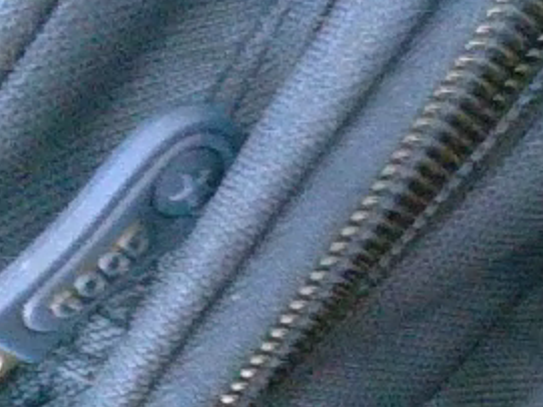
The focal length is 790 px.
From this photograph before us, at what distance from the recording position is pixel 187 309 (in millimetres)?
94

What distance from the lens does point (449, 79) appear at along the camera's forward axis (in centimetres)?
8.2

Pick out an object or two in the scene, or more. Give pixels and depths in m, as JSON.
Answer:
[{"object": "zipper", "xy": [529, 91], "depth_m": 0.083}]

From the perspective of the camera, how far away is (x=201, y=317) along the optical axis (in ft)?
0.309

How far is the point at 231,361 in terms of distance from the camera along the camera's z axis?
0.304 feet

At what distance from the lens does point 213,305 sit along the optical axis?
9.4cm

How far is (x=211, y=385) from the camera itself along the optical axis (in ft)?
0.307

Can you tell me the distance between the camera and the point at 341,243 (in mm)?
87

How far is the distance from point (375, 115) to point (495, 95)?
0.042 feet

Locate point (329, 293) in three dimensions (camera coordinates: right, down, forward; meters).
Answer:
(0.007, 0.010, 0.089)

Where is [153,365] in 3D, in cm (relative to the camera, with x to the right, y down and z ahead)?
(-1.4, 2.0, 9.6)

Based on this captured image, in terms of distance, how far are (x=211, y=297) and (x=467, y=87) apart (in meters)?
0.038

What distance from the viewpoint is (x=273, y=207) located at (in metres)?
0.090

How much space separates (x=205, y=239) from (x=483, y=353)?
0.118 feet

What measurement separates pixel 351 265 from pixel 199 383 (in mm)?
24
